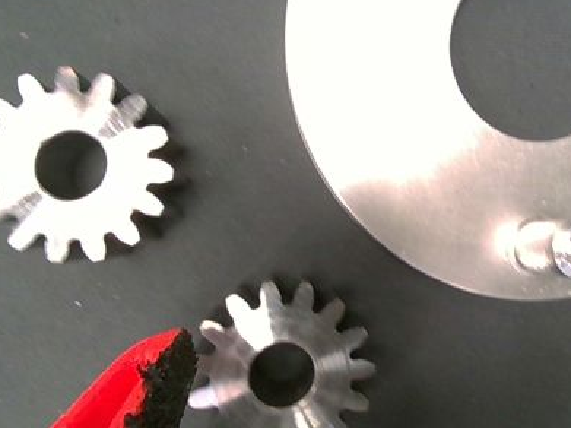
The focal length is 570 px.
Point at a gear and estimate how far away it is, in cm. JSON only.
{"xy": [67, 111], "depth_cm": 12.0}
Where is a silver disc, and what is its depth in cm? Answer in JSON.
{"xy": [443, 187], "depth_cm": 15.1}
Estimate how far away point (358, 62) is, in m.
0.148
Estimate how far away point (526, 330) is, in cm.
16.1
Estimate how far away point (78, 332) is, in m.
0.142
